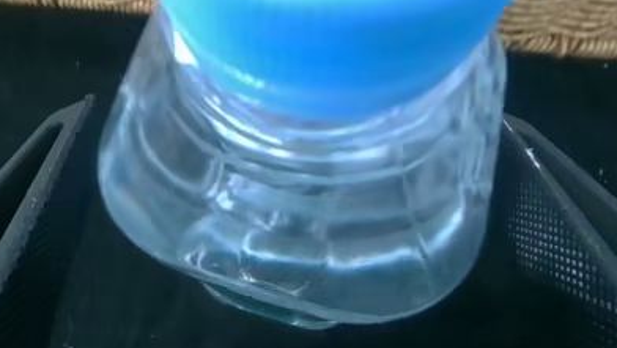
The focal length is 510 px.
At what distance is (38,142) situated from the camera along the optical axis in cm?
9.8

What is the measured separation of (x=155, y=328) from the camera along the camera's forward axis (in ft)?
0.597

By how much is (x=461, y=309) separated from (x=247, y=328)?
7.6cm

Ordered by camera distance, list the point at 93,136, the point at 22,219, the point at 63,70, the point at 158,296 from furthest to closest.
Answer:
the point at 63,70 > the point at 158,296 > the point at 93,136 > the point at 22,219

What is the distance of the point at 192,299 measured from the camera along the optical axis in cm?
18.6

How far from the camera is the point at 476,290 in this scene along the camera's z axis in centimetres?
19.3

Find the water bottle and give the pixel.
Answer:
(298, 194)

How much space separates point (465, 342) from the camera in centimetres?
18.7

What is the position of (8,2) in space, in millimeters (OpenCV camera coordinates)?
(-139, -79, 217)

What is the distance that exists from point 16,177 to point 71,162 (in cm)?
1.2

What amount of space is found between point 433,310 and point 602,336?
10.6 cm

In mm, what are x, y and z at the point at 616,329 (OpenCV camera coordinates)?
(46, 23, 84)

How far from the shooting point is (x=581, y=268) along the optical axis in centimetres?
9.1

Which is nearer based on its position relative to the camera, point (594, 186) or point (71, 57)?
point (594, 186)

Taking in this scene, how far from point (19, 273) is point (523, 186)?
3.72 inches

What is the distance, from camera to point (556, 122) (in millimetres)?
213

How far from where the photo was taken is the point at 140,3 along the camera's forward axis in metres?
0.212

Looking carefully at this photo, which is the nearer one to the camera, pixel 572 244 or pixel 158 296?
pixel 572 244
